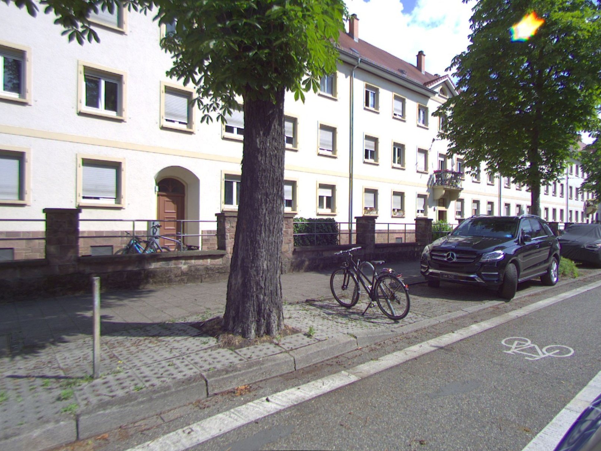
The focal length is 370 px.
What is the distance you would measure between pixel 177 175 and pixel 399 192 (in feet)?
47.2

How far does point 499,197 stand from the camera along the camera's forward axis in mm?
33120

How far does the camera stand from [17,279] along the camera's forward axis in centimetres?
650

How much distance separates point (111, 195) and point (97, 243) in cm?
167

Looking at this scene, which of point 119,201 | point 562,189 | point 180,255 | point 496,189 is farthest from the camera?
point 562,189

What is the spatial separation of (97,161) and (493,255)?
40.8 feet

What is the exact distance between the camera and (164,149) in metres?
14.2

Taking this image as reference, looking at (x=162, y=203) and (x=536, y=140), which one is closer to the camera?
(x=536, y=140)

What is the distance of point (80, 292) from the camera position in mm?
7106

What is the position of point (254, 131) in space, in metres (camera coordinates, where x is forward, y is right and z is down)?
(4.47, -0.56, -1.09)

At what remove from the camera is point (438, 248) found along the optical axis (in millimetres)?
8376

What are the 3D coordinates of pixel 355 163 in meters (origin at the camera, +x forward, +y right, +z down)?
(21.01, 3.08, -3.38)

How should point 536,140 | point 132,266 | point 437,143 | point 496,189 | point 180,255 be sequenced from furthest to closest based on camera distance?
point 496,189 → point 437,143 → point 536,140 → point 180,255 → point 132,266

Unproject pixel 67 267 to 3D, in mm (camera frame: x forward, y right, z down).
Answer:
(7012, -4379, 756)

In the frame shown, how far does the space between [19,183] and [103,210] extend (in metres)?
2.40

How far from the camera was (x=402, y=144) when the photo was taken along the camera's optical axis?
24.0 m

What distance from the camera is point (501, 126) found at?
1261 cm

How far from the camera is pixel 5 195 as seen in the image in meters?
11.3

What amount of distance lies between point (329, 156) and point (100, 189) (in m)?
11.1

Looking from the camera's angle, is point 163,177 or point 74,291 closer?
point 74,291

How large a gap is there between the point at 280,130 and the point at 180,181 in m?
11.7

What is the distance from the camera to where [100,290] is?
7.32 meters

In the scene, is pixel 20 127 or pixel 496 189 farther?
pixel 496 189
